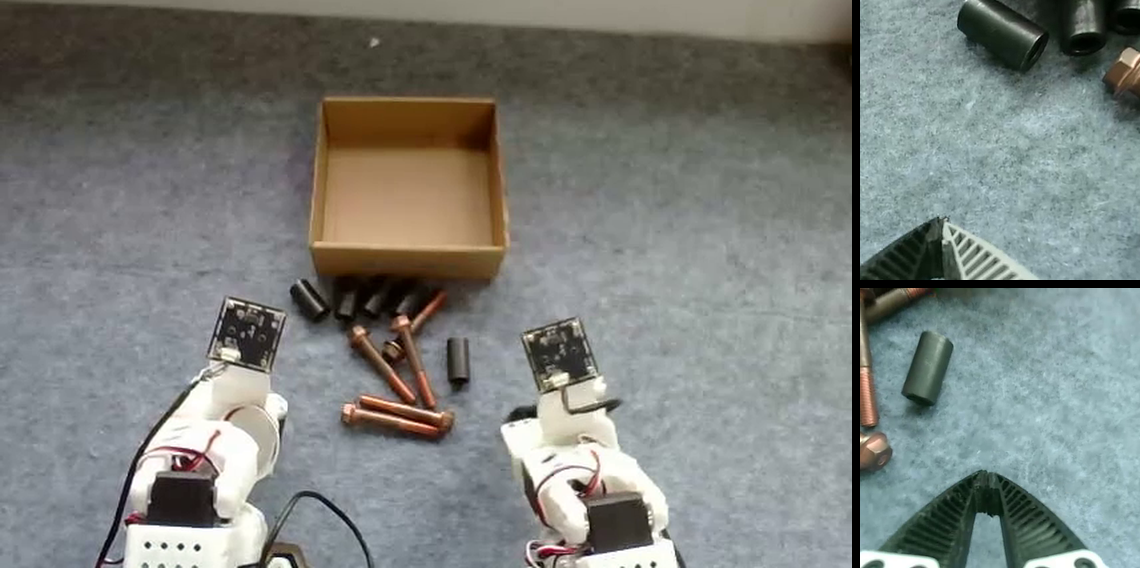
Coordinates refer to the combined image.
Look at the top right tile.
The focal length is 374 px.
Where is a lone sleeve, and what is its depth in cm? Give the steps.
Pixel: (1002, 30)
Opposite edges: (961, 6), (1040, 57)
Span in pixels = sqrt((1040 - 961)^2 + (57 - 6)^2) = 94 px
Real span ≈ 3.7 cm
Distance from the camera = focal length * real span / span in pixels = 374 * 3.7 / 94 = 14.7 cm
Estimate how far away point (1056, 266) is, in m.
0.140
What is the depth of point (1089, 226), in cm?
14.1
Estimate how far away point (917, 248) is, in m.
0.114
